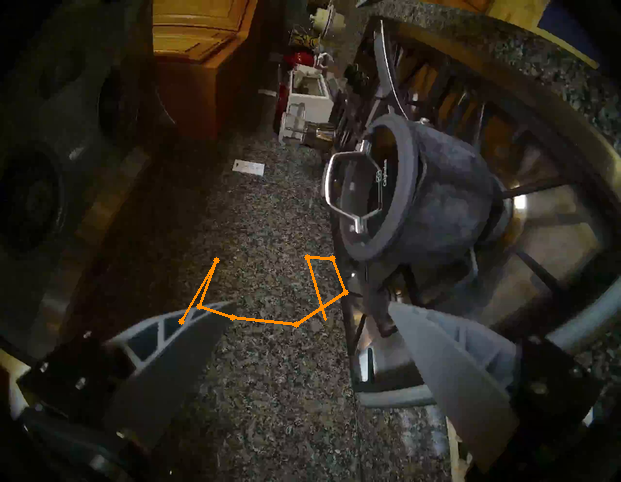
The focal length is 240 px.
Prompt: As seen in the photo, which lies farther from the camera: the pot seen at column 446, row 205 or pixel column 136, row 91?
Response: pixel column 136, row 91

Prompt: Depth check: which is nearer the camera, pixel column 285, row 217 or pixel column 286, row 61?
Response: pixel column 285, row 217

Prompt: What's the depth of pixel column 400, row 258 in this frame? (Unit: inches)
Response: approximately 8.7 inches

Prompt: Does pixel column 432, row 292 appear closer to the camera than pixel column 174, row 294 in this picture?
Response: yes

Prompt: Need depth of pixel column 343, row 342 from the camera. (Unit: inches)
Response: approximately 21.8 inches

